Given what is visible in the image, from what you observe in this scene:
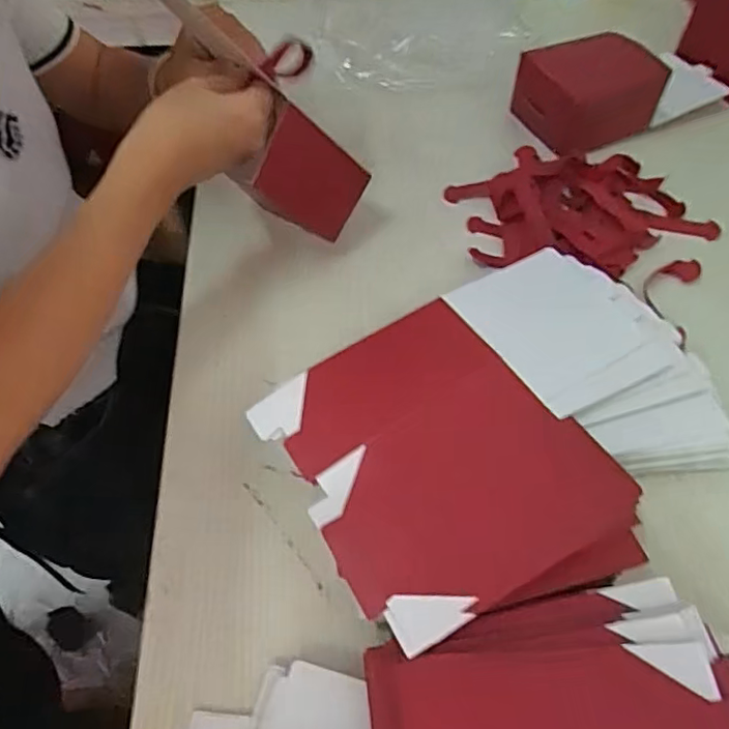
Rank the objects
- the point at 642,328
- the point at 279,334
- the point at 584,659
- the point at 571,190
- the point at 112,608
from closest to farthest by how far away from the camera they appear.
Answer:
the point at 584,659 < the point at 642,328 < the point at 279,334 < the point at 571,190 < the point at 112,608

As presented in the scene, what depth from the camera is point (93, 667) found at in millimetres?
1017

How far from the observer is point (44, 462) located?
56.8 centimetres

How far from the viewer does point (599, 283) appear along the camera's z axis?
0.428 m

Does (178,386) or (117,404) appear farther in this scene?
(117,404)

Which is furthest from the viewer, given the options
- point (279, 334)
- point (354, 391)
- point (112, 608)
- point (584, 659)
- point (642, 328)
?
point (112, 608)

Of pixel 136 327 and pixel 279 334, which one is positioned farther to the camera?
pixel 136 327

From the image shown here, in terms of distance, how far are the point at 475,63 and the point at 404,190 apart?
0.212 metres

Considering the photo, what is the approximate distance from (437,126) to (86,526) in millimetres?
593

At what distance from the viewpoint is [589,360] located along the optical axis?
0.381 metres

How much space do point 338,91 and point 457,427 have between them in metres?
0.496

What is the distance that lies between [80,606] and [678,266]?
1.080m

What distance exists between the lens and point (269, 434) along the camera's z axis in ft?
1.153

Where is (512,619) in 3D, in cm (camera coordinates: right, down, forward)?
(7.4, 12.8, 29.6)

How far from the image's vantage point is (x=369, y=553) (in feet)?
1.008

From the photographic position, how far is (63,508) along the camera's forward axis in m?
0.585

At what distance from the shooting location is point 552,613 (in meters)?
0.298

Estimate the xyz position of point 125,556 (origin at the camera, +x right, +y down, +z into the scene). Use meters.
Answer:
(-0.250, 0.201, 0.618)

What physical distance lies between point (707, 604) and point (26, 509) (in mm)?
581

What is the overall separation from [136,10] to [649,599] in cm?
98.1

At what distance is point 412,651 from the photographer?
0.924 feet

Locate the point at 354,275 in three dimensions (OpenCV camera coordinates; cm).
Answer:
(-0.9, -8.0, 53.3)

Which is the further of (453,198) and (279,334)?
(453,198)
